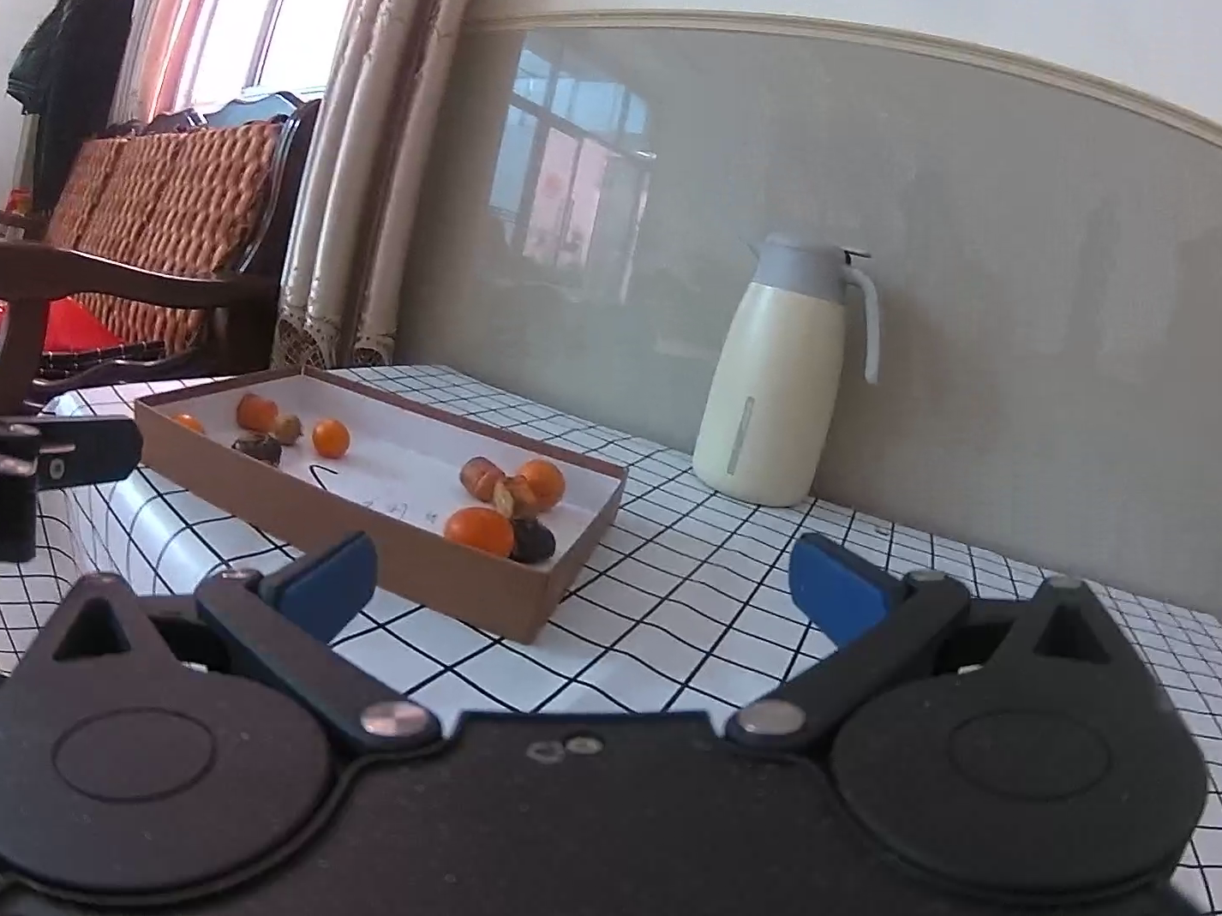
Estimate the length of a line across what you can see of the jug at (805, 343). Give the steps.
Real size ≈ 27.3 cm
Edges: (753, 502), (838, 246)
Size in pixels = √((838 − 753)² + (502 − 246)²) = 270 px
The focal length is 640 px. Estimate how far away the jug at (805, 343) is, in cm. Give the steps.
Distance = focal length × real size / size in pixels = 640 × 27.3 / 270 = 64.7 cm
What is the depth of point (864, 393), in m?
0.684
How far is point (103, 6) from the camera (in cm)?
156.3
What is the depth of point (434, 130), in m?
0.908
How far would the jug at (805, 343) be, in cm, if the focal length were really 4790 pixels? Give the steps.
Distance = focal length × real size / size in pixels = 4790 × 27.3 / 270 = 484.3 cm
